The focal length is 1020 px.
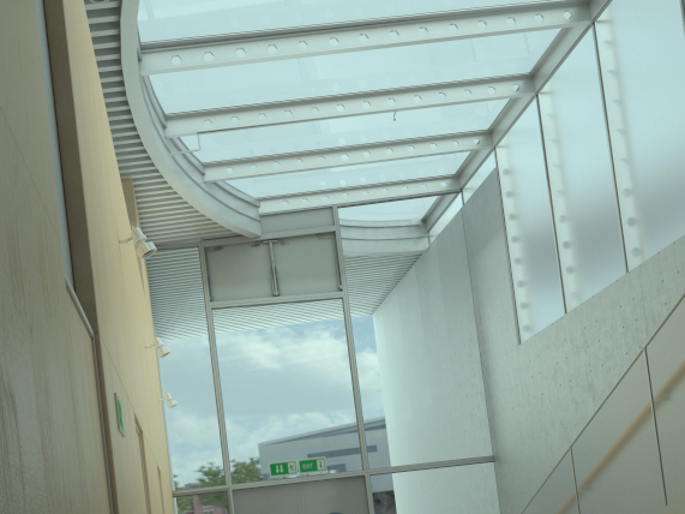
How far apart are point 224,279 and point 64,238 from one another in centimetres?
1136

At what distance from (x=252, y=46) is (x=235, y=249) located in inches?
204

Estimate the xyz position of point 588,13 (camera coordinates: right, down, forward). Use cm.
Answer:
(247, -235, 1098)

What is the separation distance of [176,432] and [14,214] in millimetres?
12622

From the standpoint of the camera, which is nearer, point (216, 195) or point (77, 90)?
point (77, 90)

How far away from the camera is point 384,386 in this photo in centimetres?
1483

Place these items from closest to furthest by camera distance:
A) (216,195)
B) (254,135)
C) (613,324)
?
(613,324) → (254,135) → (216,195)

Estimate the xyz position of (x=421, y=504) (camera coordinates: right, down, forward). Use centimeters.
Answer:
(115, 355, 1440)

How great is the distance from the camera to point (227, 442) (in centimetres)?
1427

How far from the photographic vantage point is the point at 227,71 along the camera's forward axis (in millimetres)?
11020

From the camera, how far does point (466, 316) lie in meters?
15.3

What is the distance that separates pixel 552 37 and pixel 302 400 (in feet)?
19.4

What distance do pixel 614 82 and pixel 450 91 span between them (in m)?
2.41

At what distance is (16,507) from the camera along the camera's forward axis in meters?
1.52

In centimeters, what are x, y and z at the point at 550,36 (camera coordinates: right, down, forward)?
(223, -227, 1168)

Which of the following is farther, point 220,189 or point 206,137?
point 220,189

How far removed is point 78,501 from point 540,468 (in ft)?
36.4

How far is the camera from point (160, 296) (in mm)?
14748

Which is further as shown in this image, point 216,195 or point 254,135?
point 216,195

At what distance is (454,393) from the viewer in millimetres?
14943

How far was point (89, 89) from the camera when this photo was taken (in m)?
5.18

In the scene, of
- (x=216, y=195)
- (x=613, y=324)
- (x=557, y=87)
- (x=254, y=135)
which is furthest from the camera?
(x=216, y=195)

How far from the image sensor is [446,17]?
10.7 m
